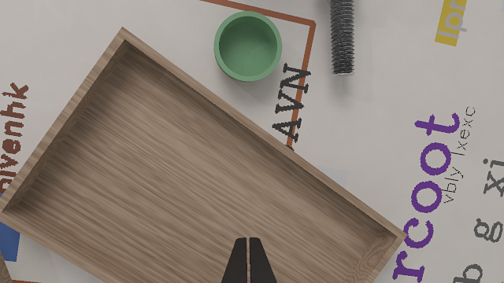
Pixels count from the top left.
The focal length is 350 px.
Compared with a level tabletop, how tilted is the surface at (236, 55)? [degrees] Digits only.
0
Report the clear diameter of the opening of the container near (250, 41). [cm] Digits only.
3
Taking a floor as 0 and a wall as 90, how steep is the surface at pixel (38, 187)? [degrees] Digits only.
0
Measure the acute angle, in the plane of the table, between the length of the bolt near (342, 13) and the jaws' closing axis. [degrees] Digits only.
88
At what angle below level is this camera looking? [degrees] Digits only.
80
